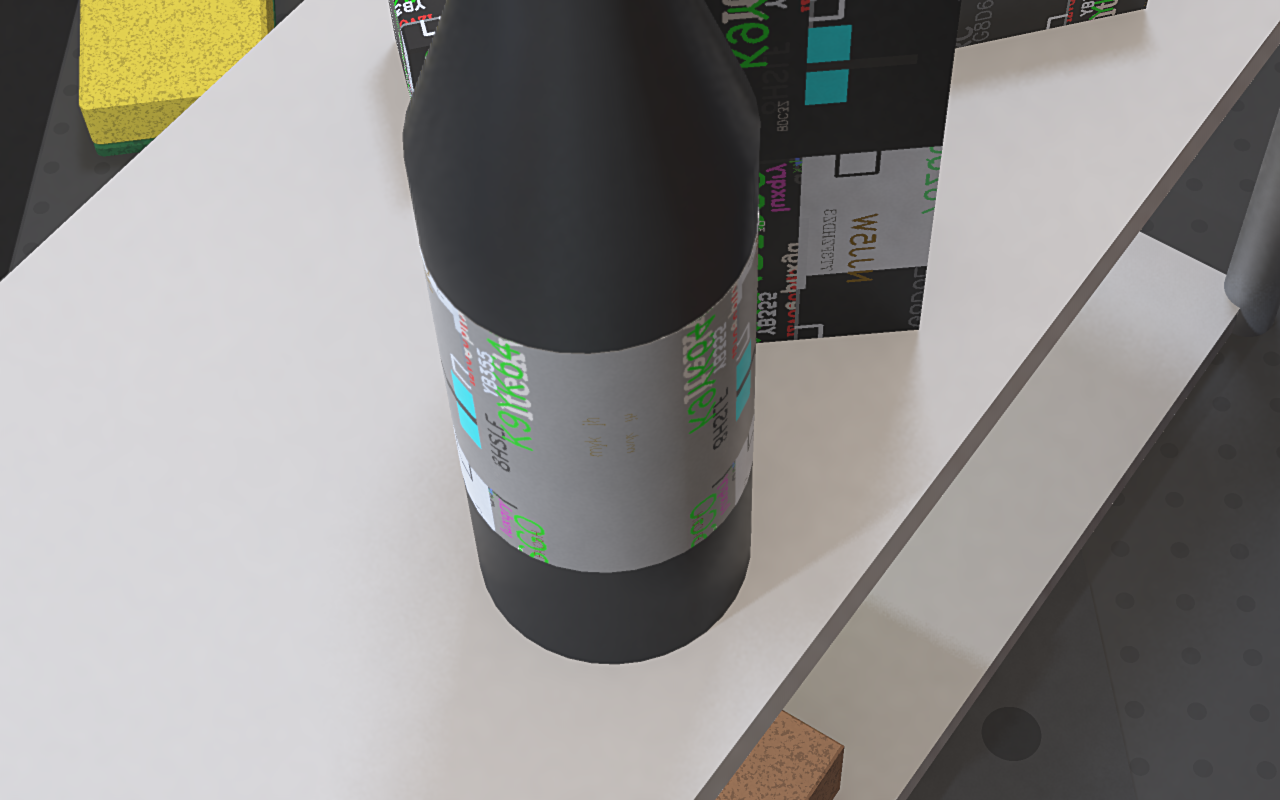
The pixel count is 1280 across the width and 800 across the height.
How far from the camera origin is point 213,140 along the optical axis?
0.548 metres

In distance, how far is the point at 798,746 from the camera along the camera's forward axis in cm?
62.5

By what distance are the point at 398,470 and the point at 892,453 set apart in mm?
111

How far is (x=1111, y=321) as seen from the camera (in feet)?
2.438

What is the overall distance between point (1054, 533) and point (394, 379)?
0.899 feet

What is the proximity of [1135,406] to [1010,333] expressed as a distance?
9.07 inches

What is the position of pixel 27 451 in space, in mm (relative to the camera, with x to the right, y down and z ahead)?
(-140, 12, 498)

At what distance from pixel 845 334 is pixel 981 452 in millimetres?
220

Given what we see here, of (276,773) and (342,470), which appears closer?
(276,773)

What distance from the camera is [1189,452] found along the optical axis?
2.395 ft

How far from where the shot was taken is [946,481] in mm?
497

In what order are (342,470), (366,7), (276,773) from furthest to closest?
(366,7), (342,470), (276,773)

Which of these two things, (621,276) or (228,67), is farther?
(228,67)

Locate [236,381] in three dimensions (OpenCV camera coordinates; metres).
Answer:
(-0.094, -0.004, 0.507)

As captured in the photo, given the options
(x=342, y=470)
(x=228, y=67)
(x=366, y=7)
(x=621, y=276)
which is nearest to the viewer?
(x=621, y=276)

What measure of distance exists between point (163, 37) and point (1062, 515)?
373 millimetres

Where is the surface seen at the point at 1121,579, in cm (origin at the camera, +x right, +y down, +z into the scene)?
(15.5, 5.8, 70.4)

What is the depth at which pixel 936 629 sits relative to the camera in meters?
0.680

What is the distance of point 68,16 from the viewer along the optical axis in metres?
1.901

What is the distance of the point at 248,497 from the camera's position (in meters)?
0.489

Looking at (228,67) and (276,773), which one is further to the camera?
(228,67)

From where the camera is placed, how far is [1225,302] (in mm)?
746

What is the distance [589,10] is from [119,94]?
1.679 feet
